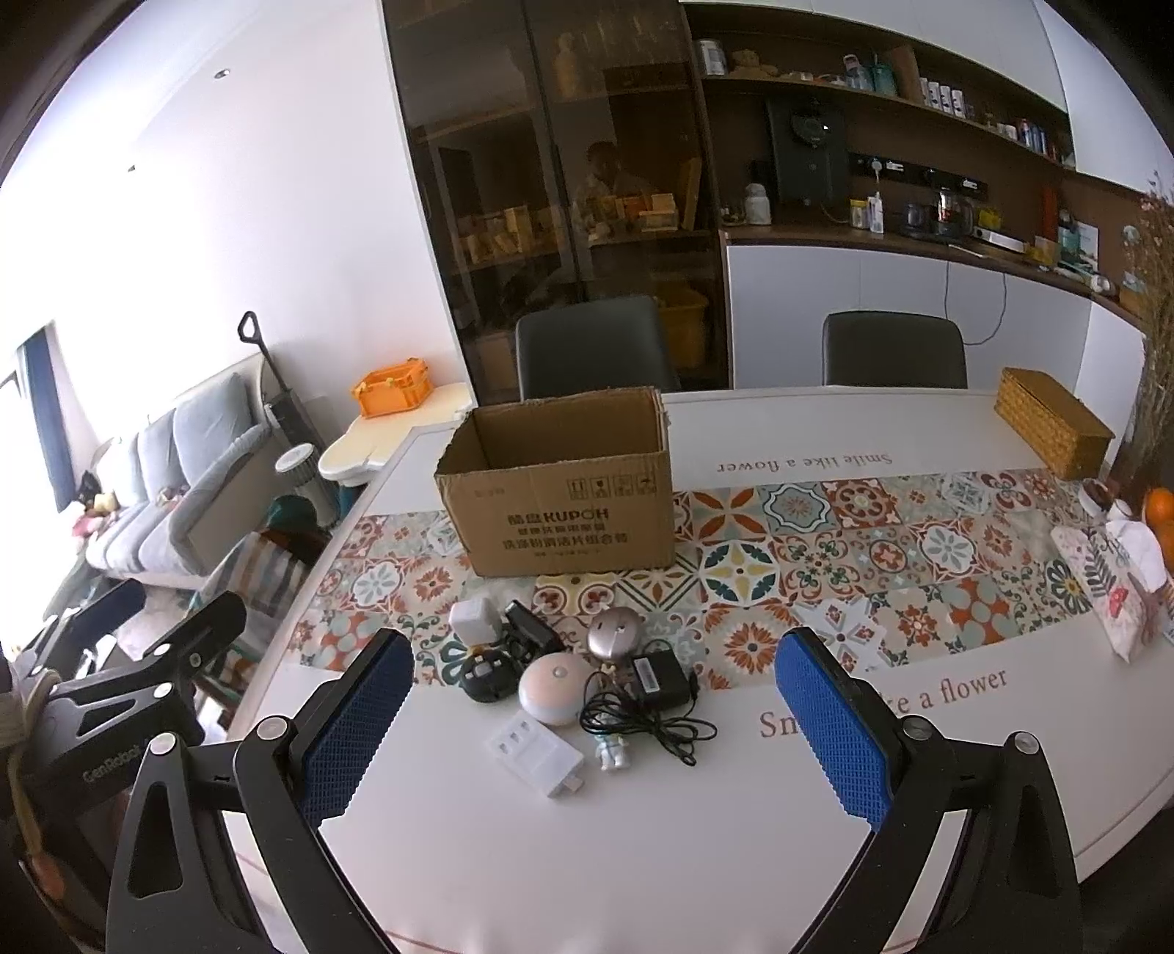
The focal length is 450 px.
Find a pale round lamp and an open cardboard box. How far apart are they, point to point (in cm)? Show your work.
Pale round lamp: pixel (555, 690), depth ≈ 36.1 cm
Open cardboard box: pixel (566, 489), depth ≈ 42.5 cm
Gap across the image ≈ 17.3 cm
Depth gap = 42.5 − 36.1 = 6.4 cm
Total distance = √(gap across the image² + depth gap²) = √(17.3² + 6.4²) = 18.4 cm
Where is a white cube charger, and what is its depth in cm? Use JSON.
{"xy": [474, 621], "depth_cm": 42.3}
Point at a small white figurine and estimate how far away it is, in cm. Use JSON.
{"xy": [613, 753], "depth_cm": 32.3}
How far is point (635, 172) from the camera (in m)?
1.14
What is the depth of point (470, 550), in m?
0.49
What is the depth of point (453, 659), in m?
0.44
